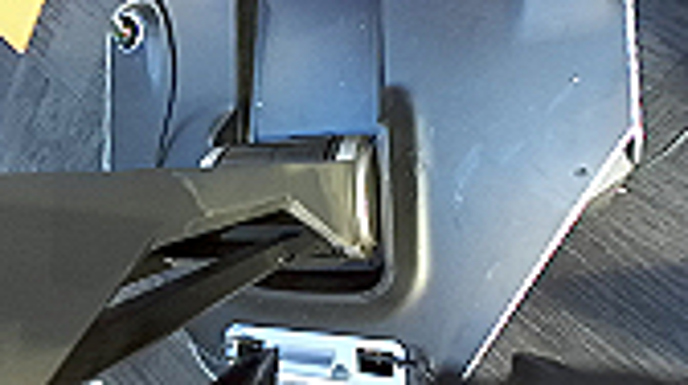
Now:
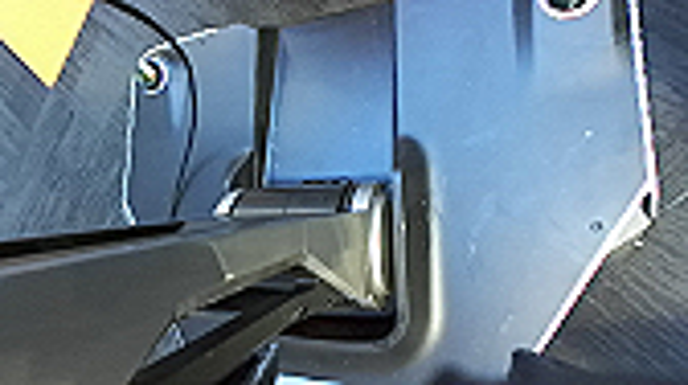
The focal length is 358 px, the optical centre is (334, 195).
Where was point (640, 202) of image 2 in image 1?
[624, 148]
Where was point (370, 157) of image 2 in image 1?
[356, 112]
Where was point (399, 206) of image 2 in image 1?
[386, 158]
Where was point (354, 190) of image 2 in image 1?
[339, 143]
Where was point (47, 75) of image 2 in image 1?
[18, 42]
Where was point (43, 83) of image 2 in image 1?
[14, 50]
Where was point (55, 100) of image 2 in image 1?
[28, 67]
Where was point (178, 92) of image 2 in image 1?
[154, 48]
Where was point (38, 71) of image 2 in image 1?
[9, 38]
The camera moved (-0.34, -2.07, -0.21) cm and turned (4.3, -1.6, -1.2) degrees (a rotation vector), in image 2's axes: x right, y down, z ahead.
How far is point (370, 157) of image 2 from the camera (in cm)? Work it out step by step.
In image 1: (356, 112)
Lens distortion: small
Corrected for the turn = (356, 112) rotated by (-4.3, 1.6, 1.2) degrees = (367, 140)
Disparity in y = 140 - 157 = -17 px
Pixels from centre = 140 - 195 = -55 px
Depth = (focal length * move down - pixels from centre * move ahead) / disparity = (358 * (-2.07) - (-55) * (-0.21)) / (-17) = (-741.06 - 11.55) / (-17) = -752.61 / (-17) = 44.3 cm
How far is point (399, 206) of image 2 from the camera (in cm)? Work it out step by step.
In image 1: (386, 158)
Lens distortion: small
Corrected for the turn = (386, 158) rotated by (-4.3, 1.6, 1.2) degrees = (396, 186)
Disparity in y = 186 - 206 = -20 px
Pixels from centre = 186 - 195 = -9 px
Depth = (focal length * move down - pixels from centre * move ahead) / disparity = (358 * (-2.07) - (-9) * (-0.21)) / (-20) = (-741.06 - 1.89) / (-20) = -742.95 / (-20) = 37.1 cm
